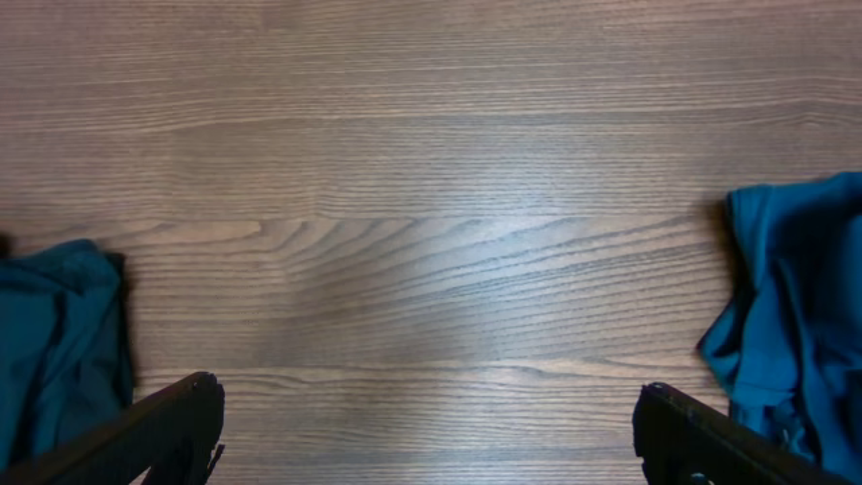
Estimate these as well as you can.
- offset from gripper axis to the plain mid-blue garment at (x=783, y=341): Right: 278mm, down: 148mm.
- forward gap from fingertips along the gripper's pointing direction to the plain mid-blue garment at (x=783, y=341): 204mm.
